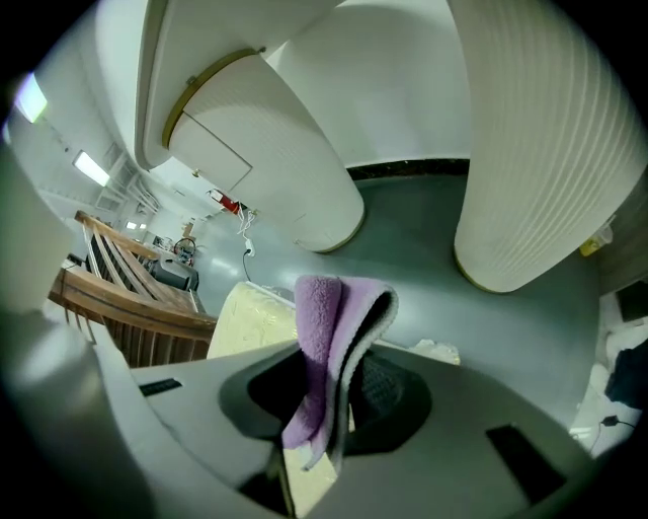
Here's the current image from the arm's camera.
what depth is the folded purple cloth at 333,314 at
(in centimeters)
8.2 centimeters, roughly.

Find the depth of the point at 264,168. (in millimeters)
I'd say 348 millimeters.

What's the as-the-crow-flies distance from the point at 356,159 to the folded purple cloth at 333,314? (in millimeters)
I'd say 845 millimeters.

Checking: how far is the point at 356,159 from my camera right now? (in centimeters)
Depth: 69.7 centimeters.

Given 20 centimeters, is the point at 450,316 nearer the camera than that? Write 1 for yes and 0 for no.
0

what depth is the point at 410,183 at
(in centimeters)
63.0 centimeters or so.

